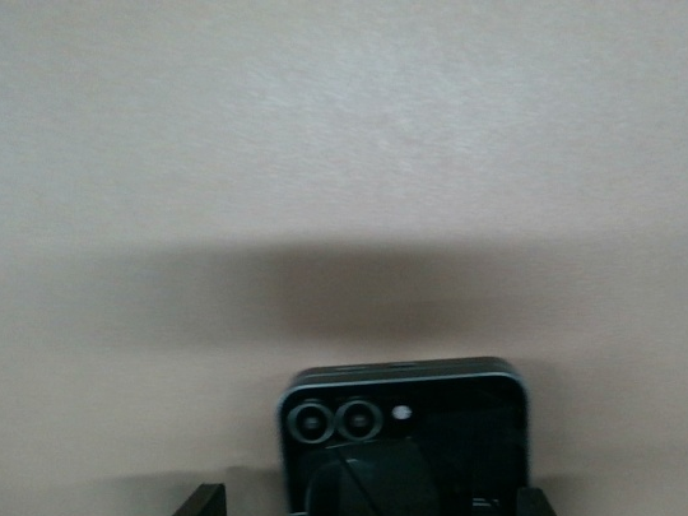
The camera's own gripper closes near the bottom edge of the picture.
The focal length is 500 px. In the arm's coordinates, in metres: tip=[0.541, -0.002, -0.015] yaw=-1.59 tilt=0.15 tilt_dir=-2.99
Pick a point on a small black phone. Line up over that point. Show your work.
Small black phone: at (407, 478)
Where the gripper would land: (373, 498)
Offset right in the picture ≈ 0.012 m
Offset up in the picture ≈ 0.019 m
Picture right, in the arm's axes = (cos(yaw), sin(yaw)) = (cos(-1.59), sin(-1.59)) = (-0.019, -1.000)
Picture up, in the arm's axes = (-sin(yaw), cos(yaw)) = (1.000, -0.019)
Move = offset right · picture right + offset up · picture up = 0.012 · (-0.019, -1.000) + 0.019 · (1.000, -0.019) = (0.019, -0.012) m
Goal = tip + move = (0.541, -0.002) + (0.019, -0.012) = (0.560, -0.014) m
Distance to move = √(0.019² + (-0.012)²) = 0.022 m
Lined up to begin with (within 0.02 m)? 0.022 ≥ 0.02, so no
